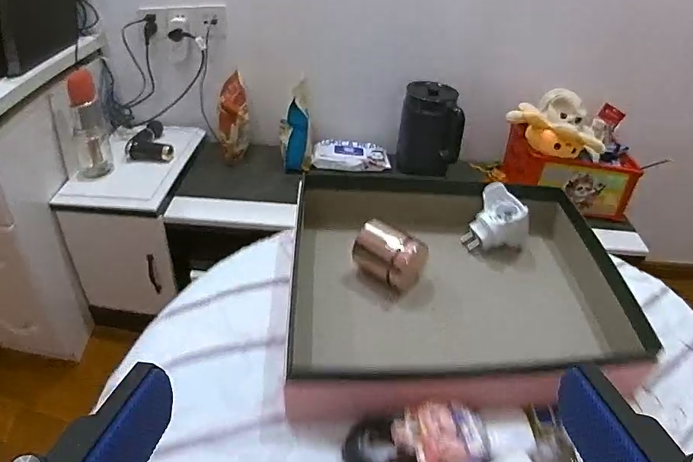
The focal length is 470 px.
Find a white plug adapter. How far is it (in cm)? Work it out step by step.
Pixel: (498, 220)
Opposite edges: (487, 252), (514, 195)
Span in pixels = sqrt((514 - 487)**2 + (252 - 195)**2) = 63 px
Real span ~ 6.6 cm
Depth = focal length * real span / span in pixels = 470 * 6.6 / 63 = 49.2 cm
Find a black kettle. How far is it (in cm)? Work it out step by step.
Pixel: (429, 127)
Opposite edges: (400, 125), (463, 134)
Span in pixels = sqrt((463 - 400)**2 + (134 - 125)**2) = 64 px
Real span ~ 15.8 cm
Depth = focal length * real span / span in pixels = 470 * 15.8 / 64 = 116.0 cm
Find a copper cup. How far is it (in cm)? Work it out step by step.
Pixel: (388, 253)
Opposite edges: (356, 235), (421, 276)
Span in pixels = sqrt((421 - 356)**2 + (276 - 235)**2) = 77 px
Real span ~ 6.6 cm
Depth = focal length * real span / span in pixels = 470 * 6.6 / 77 = 40.3 cm
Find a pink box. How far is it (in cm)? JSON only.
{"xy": [448, 390], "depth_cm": 29.2}
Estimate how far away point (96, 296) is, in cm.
113.6
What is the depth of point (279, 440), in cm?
29.0
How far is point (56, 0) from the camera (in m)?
0.869
